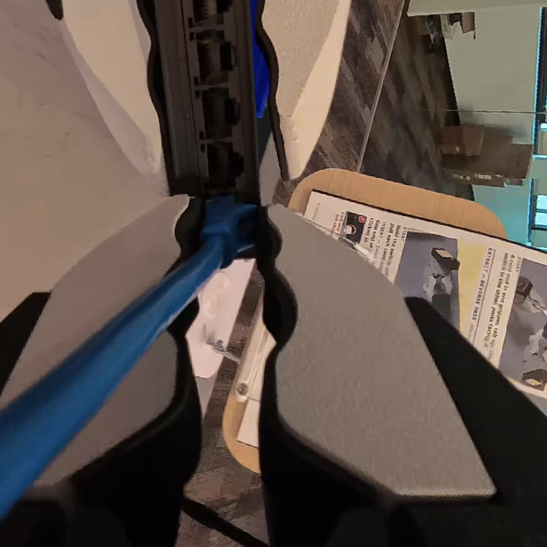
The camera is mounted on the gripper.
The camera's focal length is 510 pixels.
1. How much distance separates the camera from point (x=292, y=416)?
About 7.3 cm from the camera.
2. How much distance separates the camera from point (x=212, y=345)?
About 70.4 cm from the camera.
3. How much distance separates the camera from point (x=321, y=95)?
About 14.2 cm from the camera.
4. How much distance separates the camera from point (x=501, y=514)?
About 6.5 cm from the camera.
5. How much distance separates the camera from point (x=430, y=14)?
About 369.9 cm from the camera.
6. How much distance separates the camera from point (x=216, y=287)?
About 69.2 cm from the camera.
